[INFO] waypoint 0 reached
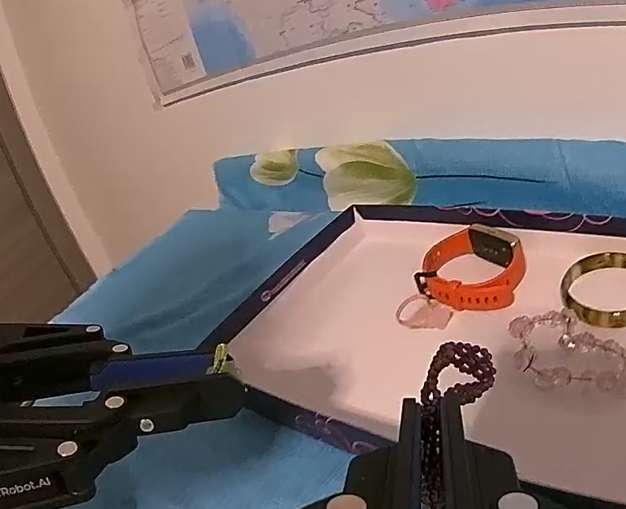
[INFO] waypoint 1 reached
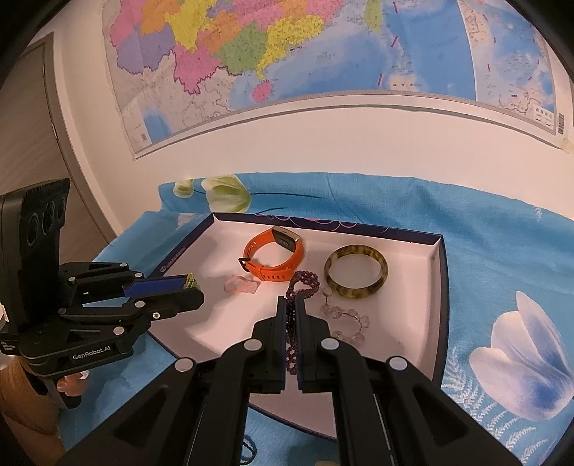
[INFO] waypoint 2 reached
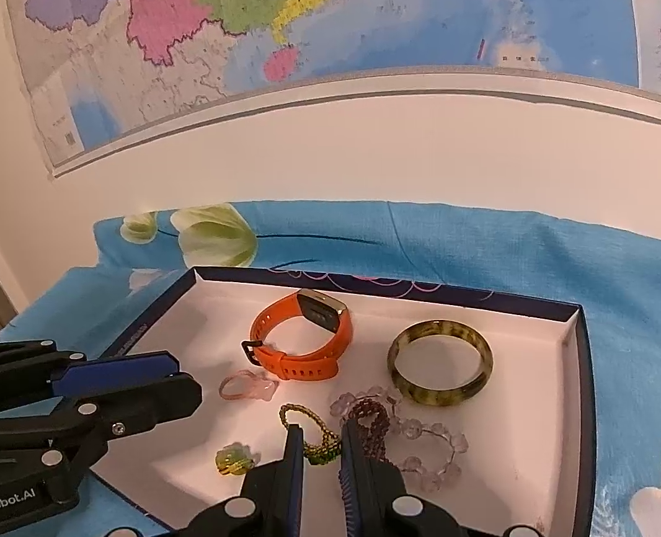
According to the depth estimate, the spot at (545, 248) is 255 mm from the camera.
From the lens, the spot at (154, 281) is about 376 mm away.
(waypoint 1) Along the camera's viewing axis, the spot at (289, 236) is 234 mm out.
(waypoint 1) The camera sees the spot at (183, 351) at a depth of 177 mm.
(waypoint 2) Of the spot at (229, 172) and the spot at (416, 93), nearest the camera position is the spot at (416, 93).
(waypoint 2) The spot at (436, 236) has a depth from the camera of 291 mm.
